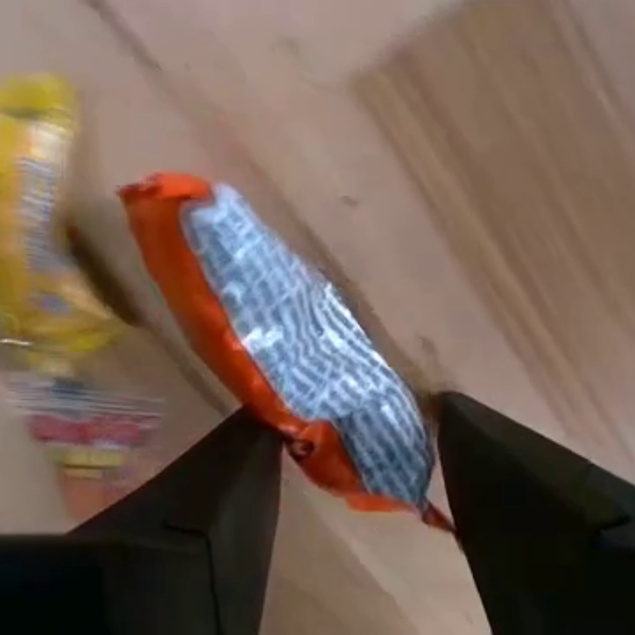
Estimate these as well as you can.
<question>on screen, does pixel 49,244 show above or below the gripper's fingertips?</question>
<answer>Above.</answer>
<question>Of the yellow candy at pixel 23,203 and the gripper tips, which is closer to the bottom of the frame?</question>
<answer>The gripper tips.</answer>
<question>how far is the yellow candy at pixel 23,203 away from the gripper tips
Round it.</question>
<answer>3 inches.</answer>
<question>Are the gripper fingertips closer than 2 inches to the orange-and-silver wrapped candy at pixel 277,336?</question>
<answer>Yes.</answer>
